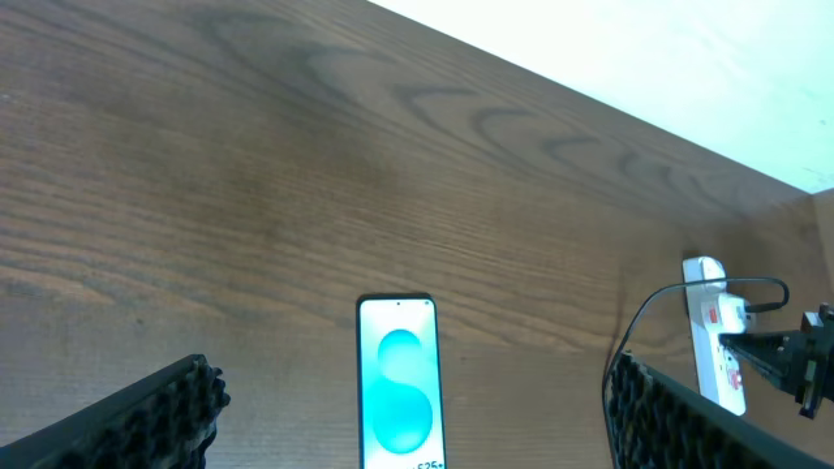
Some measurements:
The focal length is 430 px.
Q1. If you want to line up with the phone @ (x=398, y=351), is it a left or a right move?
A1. Left

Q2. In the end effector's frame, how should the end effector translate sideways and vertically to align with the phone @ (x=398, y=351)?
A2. Left by 19 millimeters, then down by 181 millimeters

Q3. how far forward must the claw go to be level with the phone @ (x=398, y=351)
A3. Approximately 216 millimeters

